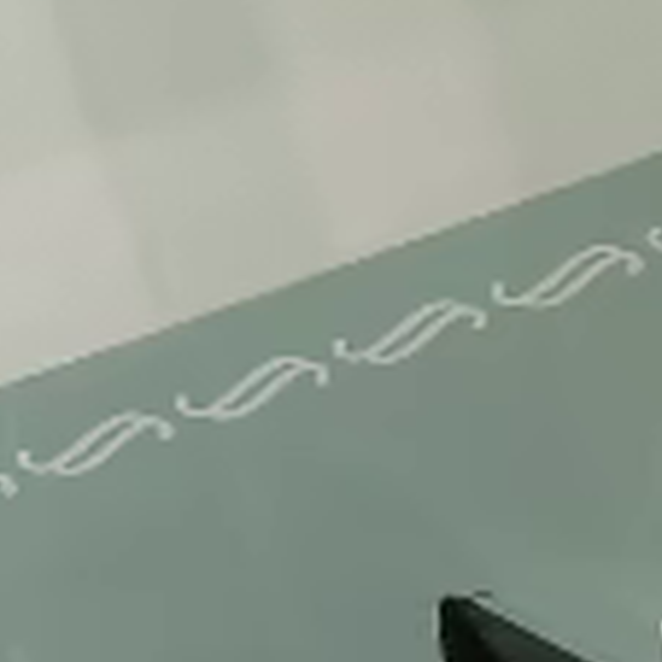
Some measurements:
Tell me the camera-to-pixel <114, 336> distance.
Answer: 283mm
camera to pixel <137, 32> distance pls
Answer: 269mm
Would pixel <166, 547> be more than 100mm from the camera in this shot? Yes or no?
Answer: Yes
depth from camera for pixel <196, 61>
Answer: 273mm
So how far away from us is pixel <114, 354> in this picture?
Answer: 284mm
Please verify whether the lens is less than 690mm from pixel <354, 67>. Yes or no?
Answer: Yes
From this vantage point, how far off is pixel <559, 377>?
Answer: 308mm
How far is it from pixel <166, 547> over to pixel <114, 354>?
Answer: 45mm
